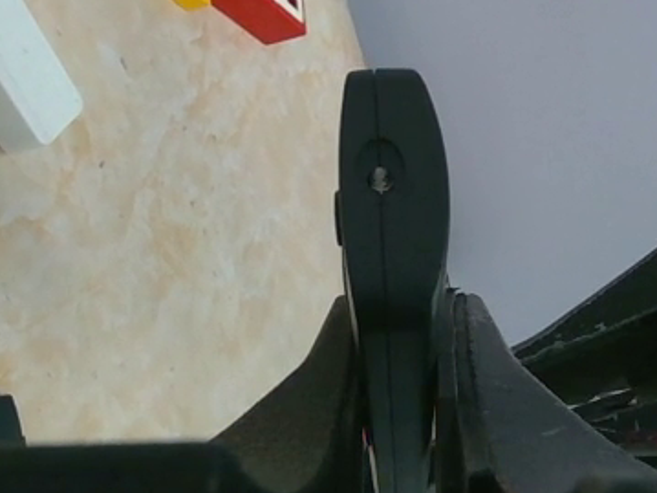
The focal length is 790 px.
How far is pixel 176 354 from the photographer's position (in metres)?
0.408

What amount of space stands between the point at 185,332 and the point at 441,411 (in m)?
0.322

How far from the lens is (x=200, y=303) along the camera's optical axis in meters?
0.435

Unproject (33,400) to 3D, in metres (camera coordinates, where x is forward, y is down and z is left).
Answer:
(0.320, 0.059, 0.112)

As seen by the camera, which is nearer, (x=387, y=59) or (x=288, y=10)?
(x=288, y=10)

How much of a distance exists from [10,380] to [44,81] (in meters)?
0.115

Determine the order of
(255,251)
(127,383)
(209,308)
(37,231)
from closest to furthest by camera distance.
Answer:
1. (37,231)
2. (127,383)
3. (209,308)
4. (255,251)

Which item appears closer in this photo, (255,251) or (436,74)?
(255,251)

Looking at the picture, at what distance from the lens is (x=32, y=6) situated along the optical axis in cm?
35.2

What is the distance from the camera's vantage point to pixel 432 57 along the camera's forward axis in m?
0.786

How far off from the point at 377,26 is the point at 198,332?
466 mm

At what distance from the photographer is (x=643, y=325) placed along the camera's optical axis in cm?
19.2

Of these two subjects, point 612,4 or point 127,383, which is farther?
point 612,4

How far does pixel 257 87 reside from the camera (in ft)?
1.762

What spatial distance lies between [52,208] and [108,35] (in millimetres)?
102

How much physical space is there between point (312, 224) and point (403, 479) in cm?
46.6

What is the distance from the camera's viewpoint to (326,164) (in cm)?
62.5

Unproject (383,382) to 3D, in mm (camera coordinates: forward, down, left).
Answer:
(107, 18, -8)

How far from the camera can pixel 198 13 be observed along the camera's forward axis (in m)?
0.480

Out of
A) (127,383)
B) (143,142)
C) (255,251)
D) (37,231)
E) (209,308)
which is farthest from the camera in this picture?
(255,251)

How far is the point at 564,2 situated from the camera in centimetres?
72.5

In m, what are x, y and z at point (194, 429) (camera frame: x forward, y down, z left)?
(0.414, 0.092, 0.066)

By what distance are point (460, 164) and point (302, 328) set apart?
1.145 feet
